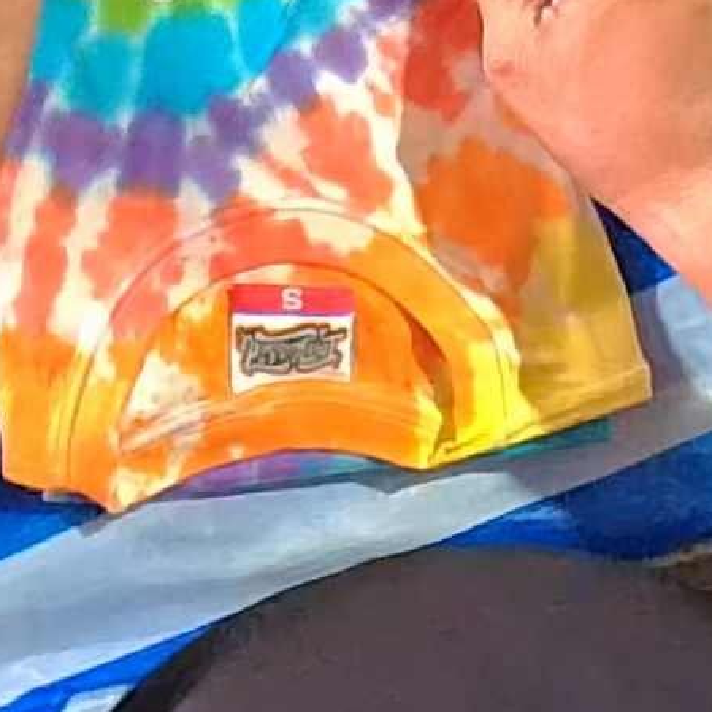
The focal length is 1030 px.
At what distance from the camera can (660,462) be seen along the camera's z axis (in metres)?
0.43

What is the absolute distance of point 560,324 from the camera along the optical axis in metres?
0.41

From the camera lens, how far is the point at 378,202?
0.40 metres

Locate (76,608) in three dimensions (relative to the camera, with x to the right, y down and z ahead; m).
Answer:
(-0.116, 0.104, 0.432)

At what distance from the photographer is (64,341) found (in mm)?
410

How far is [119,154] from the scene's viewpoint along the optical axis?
1.321 feet

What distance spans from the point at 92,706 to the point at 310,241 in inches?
8.13

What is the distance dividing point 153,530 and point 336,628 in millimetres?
120

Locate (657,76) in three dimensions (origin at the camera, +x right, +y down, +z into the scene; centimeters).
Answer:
(9.5, -8.9, 32.7)

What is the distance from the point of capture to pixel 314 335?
40.8cm

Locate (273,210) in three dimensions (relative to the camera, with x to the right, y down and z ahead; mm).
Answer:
(-33, -58, 403)

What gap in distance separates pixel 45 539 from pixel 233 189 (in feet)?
0.54

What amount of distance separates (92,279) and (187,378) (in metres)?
0.06

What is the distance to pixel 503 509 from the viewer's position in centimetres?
43.6

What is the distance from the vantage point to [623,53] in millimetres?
328

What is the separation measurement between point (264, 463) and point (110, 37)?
7.16 inches

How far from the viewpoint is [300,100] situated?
0.39m

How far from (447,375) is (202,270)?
0.11 m
